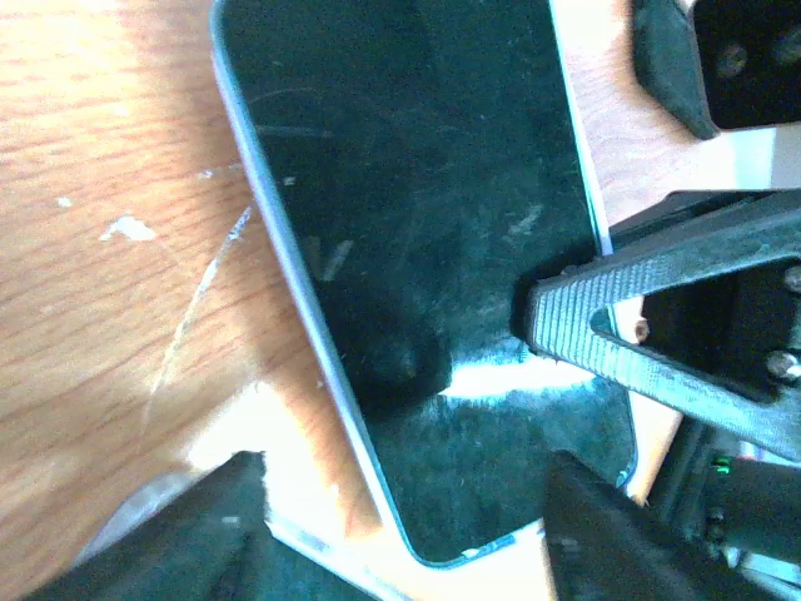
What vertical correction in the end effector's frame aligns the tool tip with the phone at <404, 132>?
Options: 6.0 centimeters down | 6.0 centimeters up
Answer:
6.0 centimeters up
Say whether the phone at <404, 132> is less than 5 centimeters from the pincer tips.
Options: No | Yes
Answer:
No
